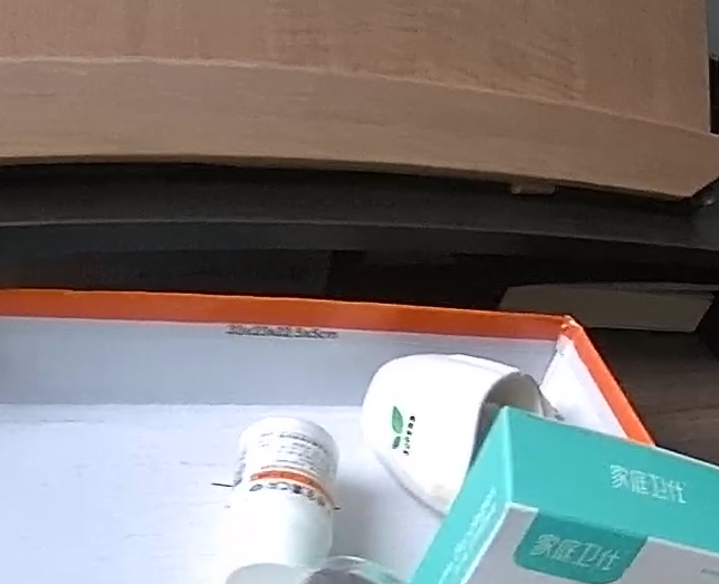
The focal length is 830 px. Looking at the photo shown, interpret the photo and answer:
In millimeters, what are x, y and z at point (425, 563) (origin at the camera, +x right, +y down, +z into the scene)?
(17, 68, 202)

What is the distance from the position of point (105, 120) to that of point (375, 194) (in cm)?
10.1

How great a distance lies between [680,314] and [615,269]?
0.074 metres

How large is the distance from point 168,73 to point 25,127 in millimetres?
51

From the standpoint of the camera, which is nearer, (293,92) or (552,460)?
(552,460)

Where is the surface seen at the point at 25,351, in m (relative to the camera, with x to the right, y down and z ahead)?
(-0.112, 0.018, 0.265)

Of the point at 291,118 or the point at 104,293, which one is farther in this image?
the point at 291,118

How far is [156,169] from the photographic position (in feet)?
0.920

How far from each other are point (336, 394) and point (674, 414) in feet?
0.584

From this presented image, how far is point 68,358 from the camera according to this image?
0.272 meters

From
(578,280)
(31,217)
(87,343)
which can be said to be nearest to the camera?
(31,217)

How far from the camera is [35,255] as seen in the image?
0.815 feet

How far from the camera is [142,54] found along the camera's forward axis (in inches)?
11.15

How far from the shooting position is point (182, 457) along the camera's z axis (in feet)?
0.908

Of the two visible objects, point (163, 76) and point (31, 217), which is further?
point (163, 76)

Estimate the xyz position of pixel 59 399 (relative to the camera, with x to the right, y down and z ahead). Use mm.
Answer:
(-106, 36, 279)

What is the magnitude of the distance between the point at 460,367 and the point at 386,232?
5.8cm

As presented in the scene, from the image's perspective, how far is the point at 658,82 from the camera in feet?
1.270

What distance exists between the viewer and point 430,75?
33.3cm

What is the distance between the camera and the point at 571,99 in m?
0.364

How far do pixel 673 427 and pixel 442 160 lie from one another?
0.173m

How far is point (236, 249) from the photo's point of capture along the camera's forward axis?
0.294 meters

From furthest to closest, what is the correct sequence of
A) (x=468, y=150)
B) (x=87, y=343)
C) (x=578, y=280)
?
(x=578, y=280) > (x=468, y=150) > (x=87, y=343)
